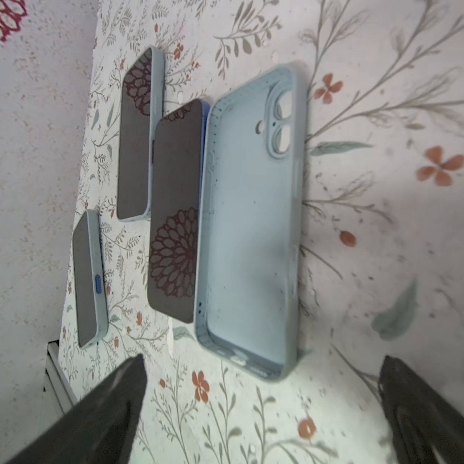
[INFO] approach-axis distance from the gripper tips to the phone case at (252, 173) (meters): 0.09
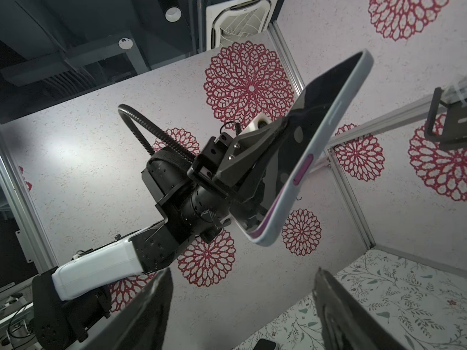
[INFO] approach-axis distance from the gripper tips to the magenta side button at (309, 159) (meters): 0.05
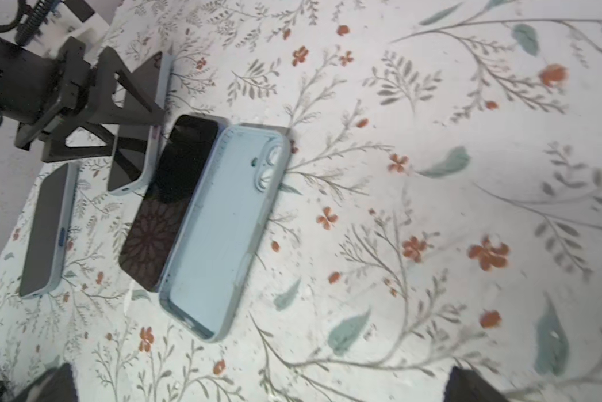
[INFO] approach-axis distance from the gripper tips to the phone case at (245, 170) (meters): 0.22
